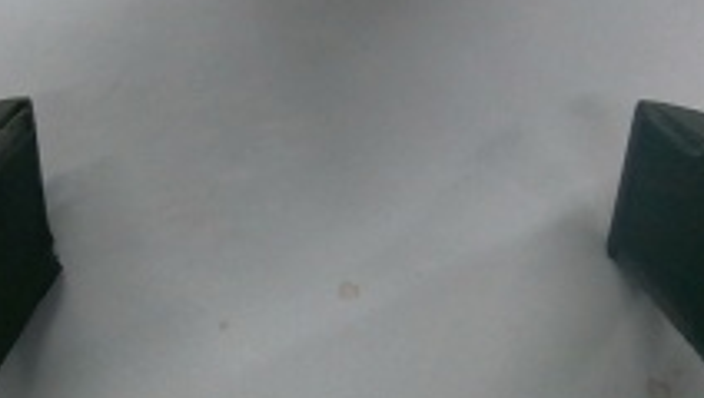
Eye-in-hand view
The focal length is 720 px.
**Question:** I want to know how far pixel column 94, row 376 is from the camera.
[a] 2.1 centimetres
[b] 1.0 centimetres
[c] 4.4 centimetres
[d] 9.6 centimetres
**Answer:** d

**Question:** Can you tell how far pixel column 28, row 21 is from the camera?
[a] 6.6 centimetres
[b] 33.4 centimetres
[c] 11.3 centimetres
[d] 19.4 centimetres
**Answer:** c

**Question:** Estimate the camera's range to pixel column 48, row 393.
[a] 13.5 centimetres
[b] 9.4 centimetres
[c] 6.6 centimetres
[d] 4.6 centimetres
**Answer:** b

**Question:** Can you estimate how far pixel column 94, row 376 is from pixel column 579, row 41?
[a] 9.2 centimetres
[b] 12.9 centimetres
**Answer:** a

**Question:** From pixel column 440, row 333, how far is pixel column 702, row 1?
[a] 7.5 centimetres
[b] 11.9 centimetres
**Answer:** a

